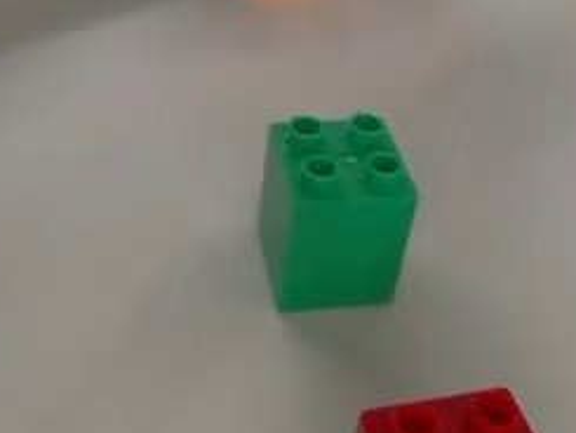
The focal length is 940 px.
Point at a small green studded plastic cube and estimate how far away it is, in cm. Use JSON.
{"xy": [339, 189], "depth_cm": 21.8}
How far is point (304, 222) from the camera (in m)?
0.22
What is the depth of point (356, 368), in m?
0.22
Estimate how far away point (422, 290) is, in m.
0.24
